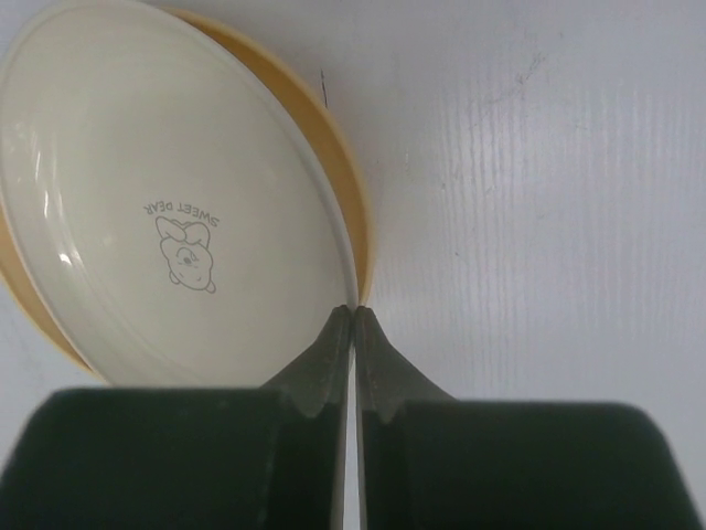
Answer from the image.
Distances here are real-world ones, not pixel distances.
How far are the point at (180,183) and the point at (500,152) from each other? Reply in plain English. distance from the point at (180,183) to the point at (500,152) is roughly 148 millimeters
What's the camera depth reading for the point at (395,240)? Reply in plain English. The estimated depth of the point at (395,240) from the camera is 221 millimeters.
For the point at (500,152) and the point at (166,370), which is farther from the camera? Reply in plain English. Checking the point at (500,152) against the point at (166,370), the farther from the camera turns out to be the point at (166,370).
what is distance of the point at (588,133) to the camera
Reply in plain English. The distance between the lens and the point at (588,133) is 193 millimeters.
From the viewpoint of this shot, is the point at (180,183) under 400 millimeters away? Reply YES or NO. YES.
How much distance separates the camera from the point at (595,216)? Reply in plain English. The point at (595,216) has a depth from the camera of 205 millimeters.
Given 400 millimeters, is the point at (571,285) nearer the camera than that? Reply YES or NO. YES.
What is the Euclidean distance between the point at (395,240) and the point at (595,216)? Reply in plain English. The distance of the point at (395,240) from the point at (595,216) is about 96 millimeters.
